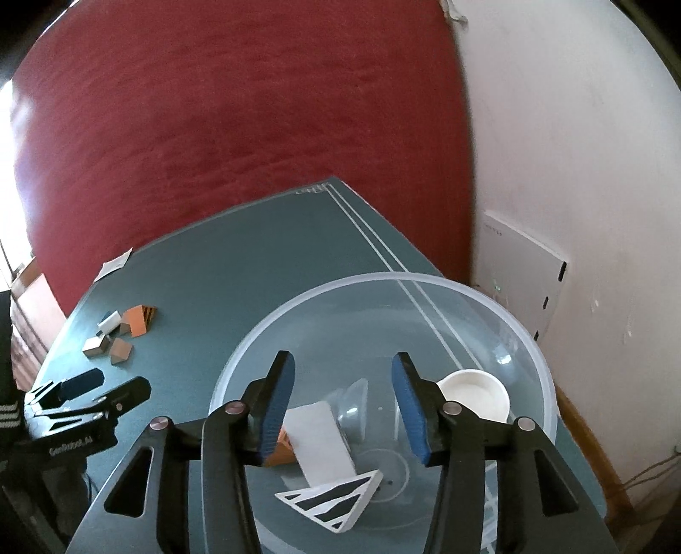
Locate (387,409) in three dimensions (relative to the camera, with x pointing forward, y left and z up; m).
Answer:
(0.176, -0.033, -0.088)

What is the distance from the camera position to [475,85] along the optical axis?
2.075ft

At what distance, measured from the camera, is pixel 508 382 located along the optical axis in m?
0.162

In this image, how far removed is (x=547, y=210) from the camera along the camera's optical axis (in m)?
0.604

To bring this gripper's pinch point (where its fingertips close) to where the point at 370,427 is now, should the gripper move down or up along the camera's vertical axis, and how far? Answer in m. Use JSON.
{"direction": "down", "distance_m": 0.062}

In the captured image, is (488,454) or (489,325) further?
(489,325)

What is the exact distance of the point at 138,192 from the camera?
22.84 inches

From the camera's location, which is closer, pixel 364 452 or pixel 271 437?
pixel 271 437

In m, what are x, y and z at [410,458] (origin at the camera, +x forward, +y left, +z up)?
(0.144, -0.045, -0.112)

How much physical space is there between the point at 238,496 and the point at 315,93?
0.811 m

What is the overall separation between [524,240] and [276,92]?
90.7 centimetres

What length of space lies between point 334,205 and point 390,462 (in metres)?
0.478

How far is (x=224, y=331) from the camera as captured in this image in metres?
0.278

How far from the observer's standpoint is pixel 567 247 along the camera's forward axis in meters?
0.568

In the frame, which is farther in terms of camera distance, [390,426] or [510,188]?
[510,188]

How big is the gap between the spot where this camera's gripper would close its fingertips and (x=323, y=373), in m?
0.092

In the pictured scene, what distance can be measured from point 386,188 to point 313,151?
0.871ft

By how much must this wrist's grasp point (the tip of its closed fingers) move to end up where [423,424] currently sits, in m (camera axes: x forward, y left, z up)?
(-0.058, -0.024, -0.006)

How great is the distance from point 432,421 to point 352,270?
264 millimetres

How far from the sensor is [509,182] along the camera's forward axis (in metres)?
0.721

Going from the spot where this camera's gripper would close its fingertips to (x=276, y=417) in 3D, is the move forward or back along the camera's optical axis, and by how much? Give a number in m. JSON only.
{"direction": "back", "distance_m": 0.046}

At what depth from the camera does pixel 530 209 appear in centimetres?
67.3

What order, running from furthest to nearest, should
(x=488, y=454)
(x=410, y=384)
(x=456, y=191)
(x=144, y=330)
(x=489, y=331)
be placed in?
(x=456, y=191), (x=144, y=330), (x=489, y=331), (x=410, y=384), (x=488, y=454)

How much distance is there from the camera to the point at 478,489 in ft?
0.139

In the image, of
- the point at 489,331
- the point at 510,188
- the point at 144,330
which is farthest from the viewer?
the point at 510,188

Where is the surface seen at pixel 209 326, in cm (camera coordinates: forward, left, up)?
(28.8, 16.0, -4.7)

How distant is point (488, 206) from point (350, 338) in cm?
91.6
